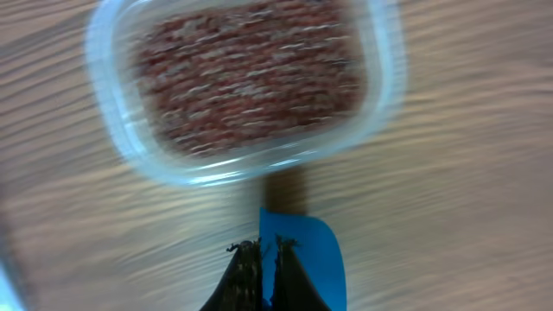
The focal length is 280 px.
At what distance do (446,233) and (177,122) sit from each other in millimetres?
249

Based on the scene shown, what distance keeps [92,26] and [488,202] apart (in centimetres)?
35.7

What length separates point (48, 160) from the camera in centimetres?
22.1

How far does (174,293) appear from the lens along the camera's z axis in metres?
0.239

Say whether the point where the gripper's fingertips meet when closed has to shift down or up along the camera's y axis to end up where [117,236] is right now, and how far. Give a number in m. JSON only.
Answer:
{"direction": "down", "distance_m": 0.033}

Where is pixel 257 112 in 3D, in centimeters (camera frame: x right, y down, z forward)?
(-1.4, -3.3, 22.4)

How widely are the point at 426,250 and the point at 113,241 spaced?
269 mm

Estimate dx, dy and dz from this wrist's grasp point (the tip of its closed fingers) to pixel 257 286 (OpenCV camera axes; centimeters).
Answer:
(-0.4, -0.4, -3.0)

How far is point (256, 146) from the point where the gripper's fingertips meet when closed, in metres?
0.140

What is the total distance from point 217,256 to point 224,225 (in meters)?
0.027

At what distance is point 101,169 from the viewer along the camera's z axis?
224 mm

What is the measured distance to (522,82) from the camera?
234 mm

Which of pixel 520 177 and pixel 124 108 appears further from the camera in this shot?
pixel 520 177

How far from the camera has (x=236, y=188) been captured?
0.231 metres

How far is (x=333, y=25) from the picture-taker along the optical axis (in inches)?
8.63

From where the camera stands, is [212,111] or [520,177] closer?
[212,111]

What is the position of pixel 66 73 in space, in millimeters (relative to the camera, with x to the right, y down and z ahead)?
(-160, -62, 214)

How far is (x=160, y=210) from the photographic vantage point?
0.755 ft

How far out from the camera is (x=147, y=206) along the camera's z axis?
0.229 m

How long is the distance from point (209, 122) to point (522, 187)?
27.7cm

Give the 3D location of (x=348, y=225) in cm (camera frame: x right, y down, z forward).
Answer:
(6.4, 6.2, 24.0)

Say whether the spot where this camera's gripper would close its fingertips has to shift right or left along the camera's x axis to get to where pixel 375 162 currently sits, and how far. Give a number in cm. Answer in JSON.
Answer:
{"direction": "right", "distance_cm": 8.5}

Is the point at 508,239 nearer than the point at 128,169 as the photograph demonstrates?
No

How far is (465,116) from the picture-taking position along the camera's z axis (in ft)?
0.770

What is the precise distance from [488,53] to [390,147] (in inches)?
4.39
